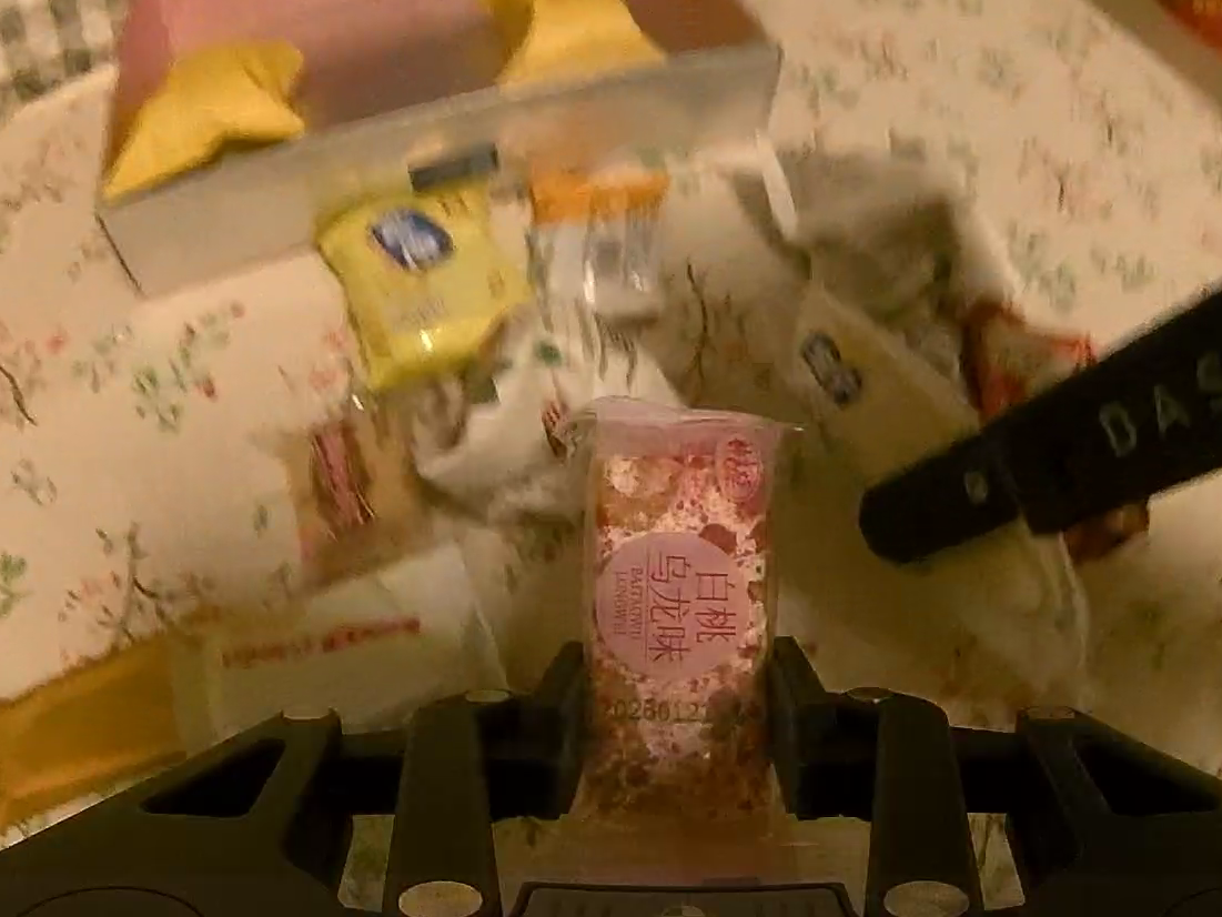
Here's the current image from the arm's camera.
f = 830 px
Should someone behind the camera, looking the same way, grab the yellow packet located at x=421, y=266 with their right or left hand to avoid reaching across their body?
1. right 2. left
2

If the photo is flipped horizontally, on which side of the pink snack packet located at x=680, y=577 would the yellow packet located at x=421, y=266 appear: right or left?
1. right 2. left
1

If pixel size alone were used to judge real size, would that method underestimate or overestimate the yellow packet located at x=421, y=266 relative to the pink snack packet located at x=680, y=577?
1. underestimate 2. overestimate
1

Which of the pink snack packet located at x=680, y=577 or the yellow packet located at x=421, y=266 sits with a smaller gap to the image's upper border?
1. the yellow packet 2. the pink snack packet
1

